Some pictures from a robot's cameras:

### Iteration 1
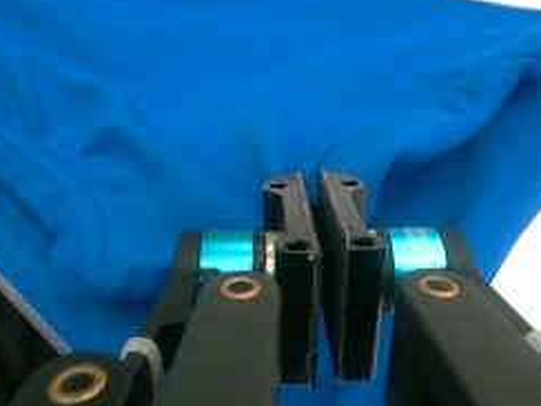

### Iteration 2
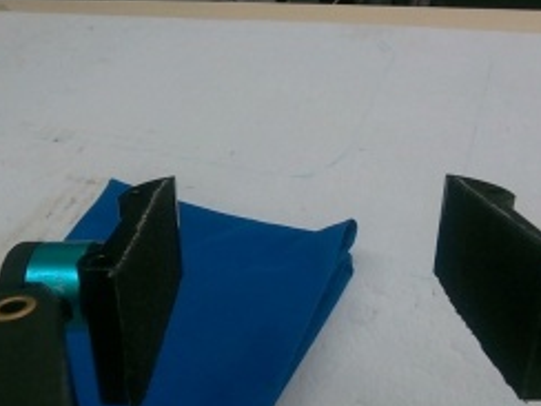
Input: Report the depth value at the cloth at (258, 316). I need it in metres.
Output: Maybe 0.231 m.
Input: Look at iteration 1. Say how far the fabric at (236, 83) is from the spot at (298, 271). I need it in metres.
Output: 0.133 m or so.
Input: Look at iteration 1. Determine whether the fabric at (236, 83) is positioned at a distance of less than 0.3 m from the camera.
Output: Yes.
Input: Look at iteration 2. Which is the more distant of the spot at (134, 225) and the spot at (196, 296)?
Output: I think the spot at (196, 296).
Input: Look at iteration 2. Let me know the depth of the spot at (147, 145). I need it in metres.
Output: 0.355 m from the camera.
